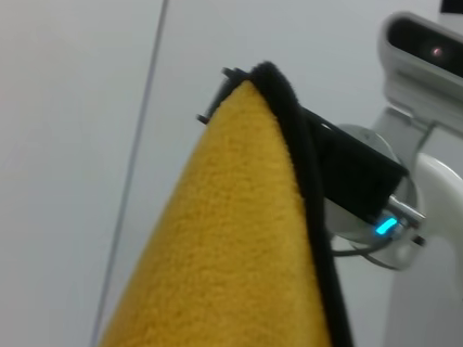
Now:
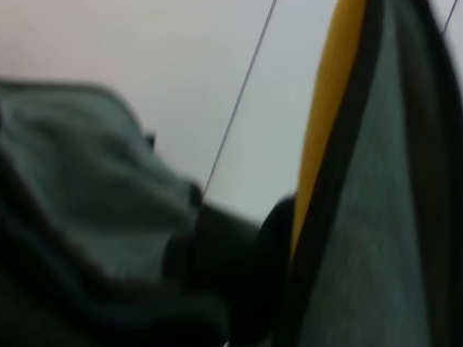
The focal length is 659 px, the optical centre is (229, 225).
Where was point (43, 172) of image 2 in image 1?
out of view
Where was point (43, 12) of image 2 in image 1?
out of view
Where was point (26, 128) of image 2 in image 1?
out of view
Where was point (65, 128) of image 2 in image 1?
out of view
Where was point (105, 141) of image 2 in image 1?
out of view
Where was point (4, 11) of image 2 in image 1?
out of view
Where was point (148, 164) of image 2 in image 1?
out of view
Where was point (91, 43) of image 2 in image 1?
out of view
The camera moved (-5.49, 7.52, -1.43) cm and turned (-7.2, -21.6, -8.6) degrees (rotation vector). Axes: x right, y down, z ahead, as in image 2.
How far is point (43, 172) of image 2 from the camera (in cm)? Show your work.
Match in image 1: out of view, so can't triangulate
Depth ≈ 31.7 cm
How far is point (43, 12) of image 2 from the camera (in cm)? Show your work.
Match in image 1: out of view, so can't triangulate
Depth ≈ 43.5 cm
